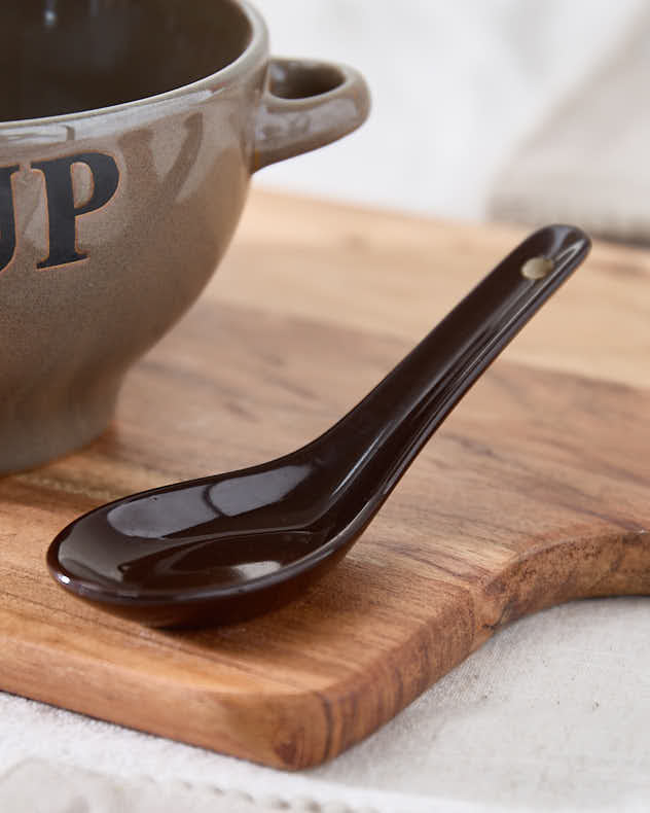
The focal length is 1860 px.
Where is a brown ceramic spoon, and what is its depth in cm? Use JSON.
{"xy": [307, 485], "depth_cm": 40.7}
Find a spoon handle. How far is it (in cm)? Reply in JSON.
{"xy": [446, 363], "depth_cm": 42.1}
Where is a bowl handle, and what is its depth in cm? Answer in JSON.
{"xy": [307, 108], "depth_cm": 43.5}
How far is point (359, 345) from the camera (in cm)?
51.1
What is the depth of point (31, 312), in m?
0.40
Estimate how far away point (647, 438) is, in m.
0.47
